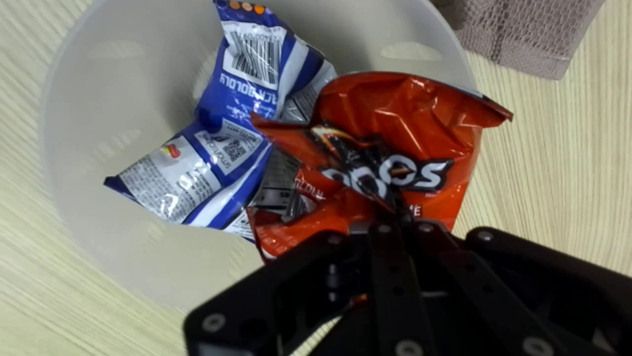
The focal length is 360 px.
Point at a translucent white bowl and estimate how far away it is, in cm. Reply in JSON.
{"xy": [130, 69], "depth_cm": 21.6}
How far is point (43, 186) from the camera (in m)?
0.246
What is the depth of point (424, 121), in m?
0.148
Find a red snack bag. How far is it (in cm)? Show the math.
Location: (385, 146)
Endpoints: (366, 72), (387, 210)
Apparent size = √((387 − 366)² + (210 − 72)²) = 140 px
Physical size ≈ 5.8 cm
Depth = focal length × physical size / apparent size = 360 × 5.8 / 140 = 14.9 cm
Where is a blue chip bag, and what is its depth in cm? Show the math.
Location: (194, 181)
Endpoints: (177, 223), (294, 34)
Apparent size = √((294 − 177)² + (223 − 34)²) = 222 px
Physical size ≈ 11.8 cm
Depth = focal length × physical size / apparent size = 360 × 11.8 / 222 = 19.1 cm
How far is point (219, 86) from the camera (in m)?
0.199
